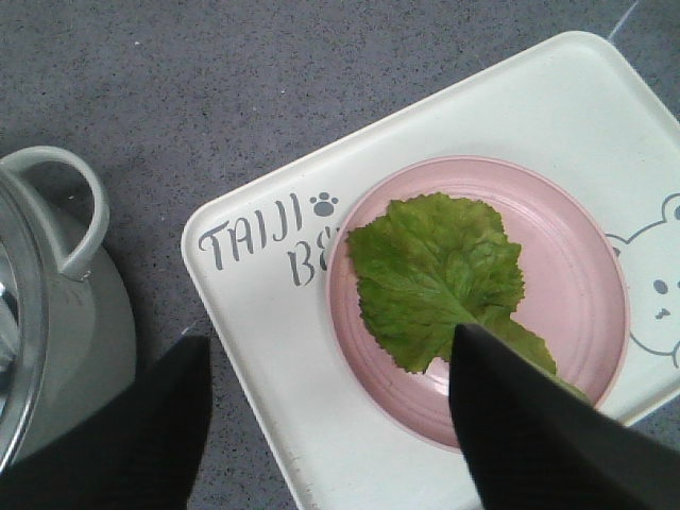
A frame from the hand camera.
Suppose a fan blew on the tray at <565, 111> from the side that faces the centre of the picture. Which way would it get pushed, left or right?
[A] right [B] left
A
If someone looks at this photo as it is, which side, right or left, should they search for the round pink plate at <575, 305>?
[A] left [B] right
B
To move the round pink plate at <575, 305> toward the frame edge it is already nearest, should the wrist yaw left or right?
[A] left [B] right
A
